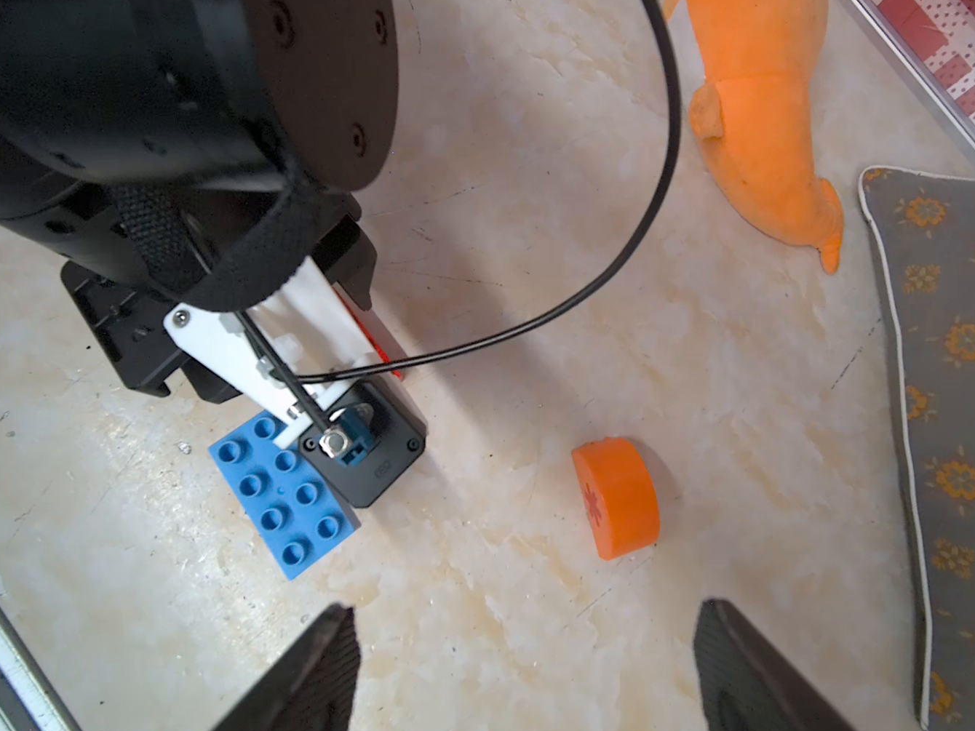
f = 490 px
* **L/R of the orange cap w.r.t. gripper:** right
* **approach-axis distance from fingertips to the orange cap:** 15.9 cm
